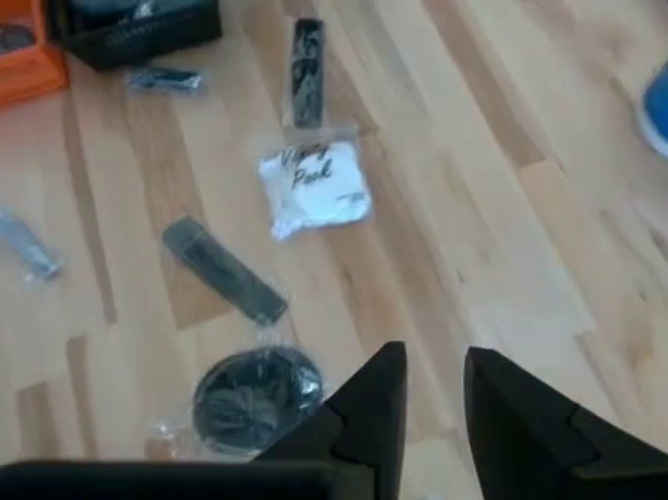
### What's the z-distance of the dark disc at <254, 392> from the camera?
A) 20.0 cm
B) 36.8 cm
B) 36.8 cm

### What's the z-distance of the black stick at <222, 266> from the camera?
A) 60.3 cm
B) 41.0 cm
B) 41.0 cm

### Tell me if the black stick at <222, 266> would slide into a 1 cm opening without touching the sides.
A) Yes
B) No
B) No

